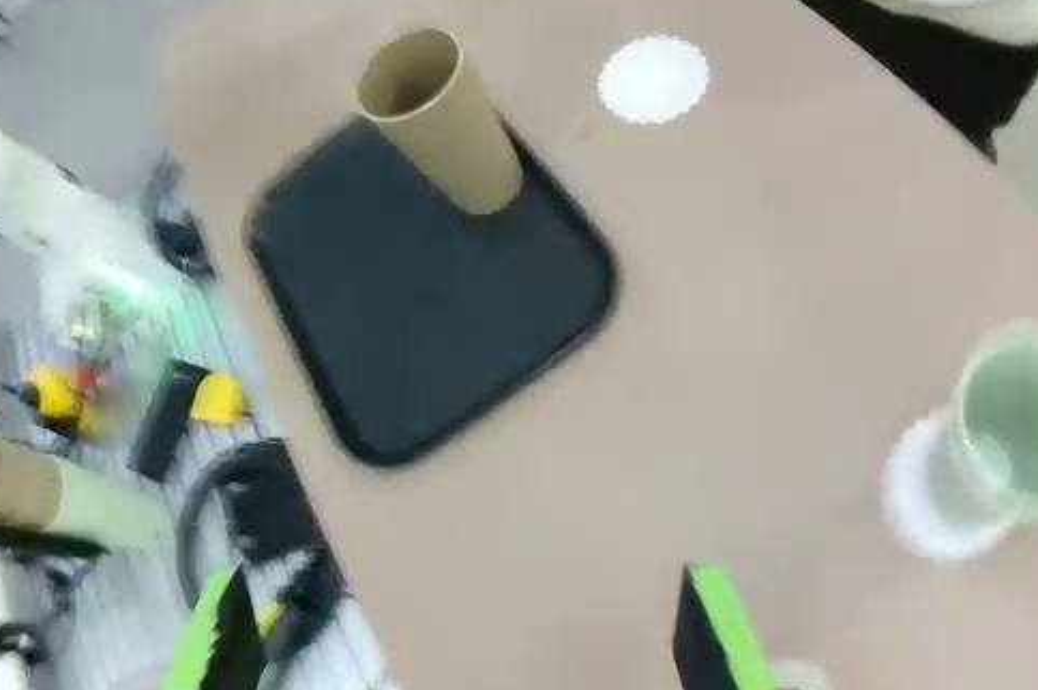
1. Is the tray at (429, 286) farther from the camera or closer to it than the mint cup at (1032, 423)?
farther
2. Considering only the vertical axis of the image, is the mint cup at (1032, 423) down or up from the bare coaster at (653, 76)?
down
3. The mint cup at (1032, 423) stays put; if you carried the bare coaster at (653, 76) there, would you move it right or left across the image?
right
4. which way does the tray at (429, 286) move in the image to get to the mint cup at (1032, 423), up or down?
down
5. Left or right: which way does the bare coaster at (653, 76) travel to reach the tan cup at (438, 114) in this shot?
left
